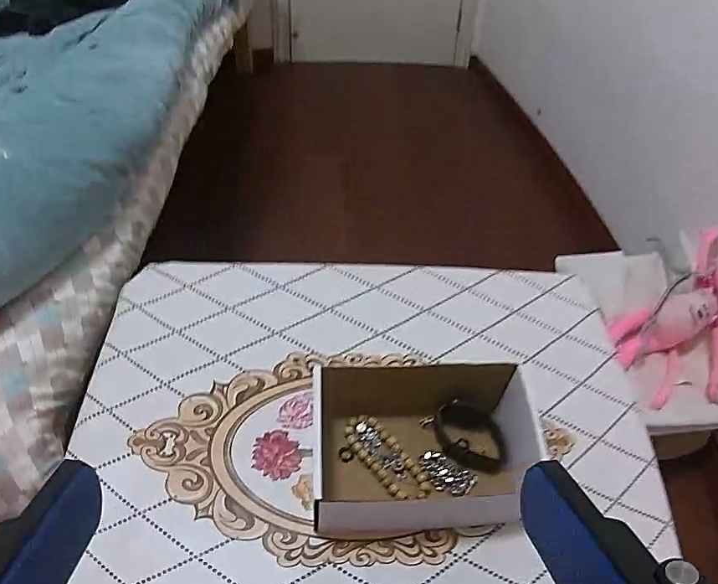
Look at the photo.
### Would the spot at column 71, row 151 be farther from the viewpoint than the spot at column 113, row 483?
1) Yes
2) No
1) Yes

### At what distance from the camera does the spot at column 674, row 300 appear?
1) 85 centimeters
2) 19 centimeters
3) 41 centimeters
4) 179 centimeters
1) 85 centimeters

### In this image, which is closer: the spot at column 289, row 309 or the spot at column 131, row 570?
1) the spot at column 131, row 570
2) the spot at column 289, row 309
1) the spot at column 131, row 570

### distance camera the spot at column 223, row 485
1) 179 centimeters
2) 65 centimeters
3) 40 centimeters
4) 108 centimeters
3) 40 centimeters

### Report the depth value at the spot at column 115, row 514.
1) 25 centimeters
2) 36 centimeters
2) 36 centimeters

